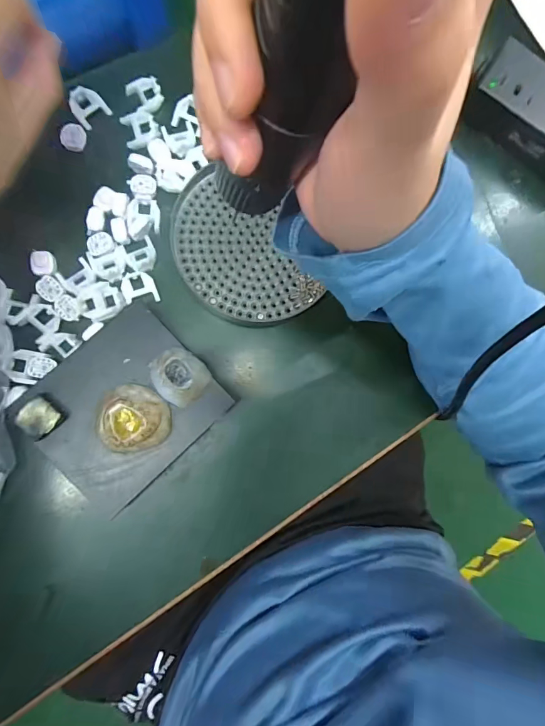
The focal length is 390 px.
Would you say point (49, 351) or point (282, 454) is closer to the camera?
point (49, 351)

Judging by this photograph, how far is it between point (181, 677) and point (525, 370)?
0.395m

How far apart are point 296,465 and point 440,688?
16.2 cm

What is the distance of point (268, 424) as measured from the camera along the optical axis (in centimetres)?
29.5

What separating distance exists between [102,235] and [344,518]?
1.184ft

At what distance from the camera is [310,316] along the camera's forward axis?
0.898 feet

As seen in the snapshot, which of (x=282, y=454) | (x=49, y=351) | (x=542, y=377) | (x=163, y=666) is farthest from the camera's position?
(x=163, y=666)

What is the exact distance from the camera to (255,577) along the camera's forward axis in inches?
14.54

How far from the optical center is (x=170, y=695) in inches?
14.36

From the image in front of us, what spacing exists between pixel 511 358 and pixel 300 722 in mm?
273

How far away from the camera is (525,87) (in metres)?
0.281

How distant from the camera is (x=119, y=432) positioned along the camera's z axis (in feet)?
0.745

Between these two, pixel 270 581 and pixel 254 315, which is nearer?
pixel 254 315

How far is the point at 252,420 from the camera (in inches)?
11.28

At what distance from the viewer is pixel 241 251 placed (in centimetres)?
26.7

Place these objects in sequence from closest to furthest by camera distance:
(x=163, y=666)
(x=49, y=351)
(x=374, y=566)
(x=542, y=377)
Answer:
(x=542, y=377) < (x=49, y=351) < (x=374, y=566) < (x=163, y=666)

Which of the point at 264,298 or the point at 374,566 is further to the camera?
the point at 374,566

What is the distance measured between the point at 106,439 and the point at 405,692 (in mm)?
243

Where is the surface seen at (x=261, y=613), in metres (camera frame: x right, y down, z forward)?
(-0.010, 0.217, 0.335)

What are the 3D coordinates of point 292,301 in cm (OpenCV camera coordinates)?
(1.4, -4.3, 26.8)

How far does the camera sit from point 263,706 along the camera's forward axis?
276 mm

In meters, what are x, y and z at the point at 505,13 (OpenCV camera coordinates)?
(0.181, -0.272, 0.299)

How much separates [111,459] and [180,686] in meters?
0.268
